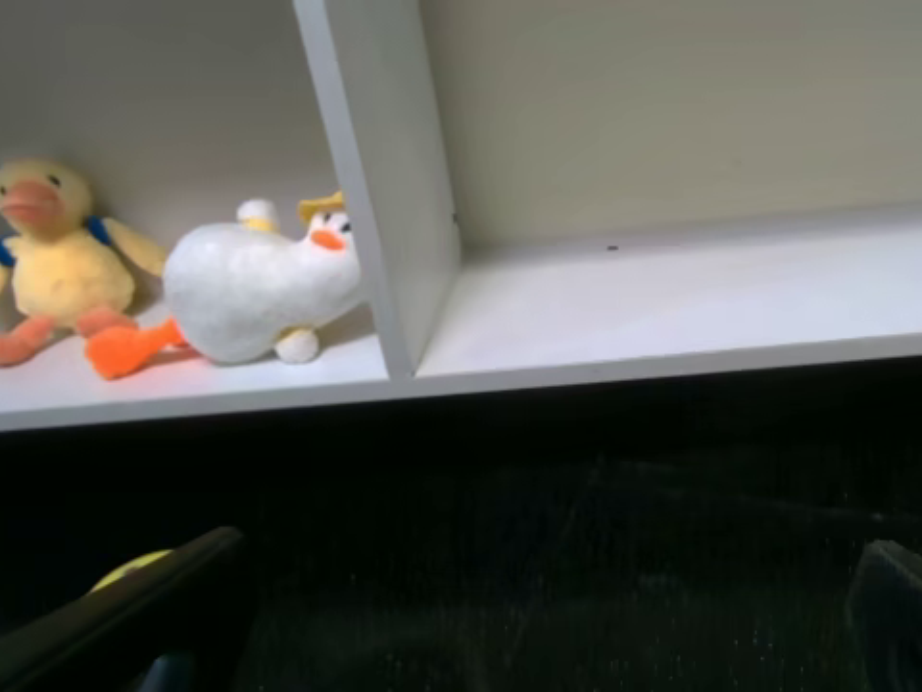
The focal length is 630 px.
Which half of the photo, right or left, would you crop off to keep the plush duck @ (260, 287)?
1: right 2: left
1
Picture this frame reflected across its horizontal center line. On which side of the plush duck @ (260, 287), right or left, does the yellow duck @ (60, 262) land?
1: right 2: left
2
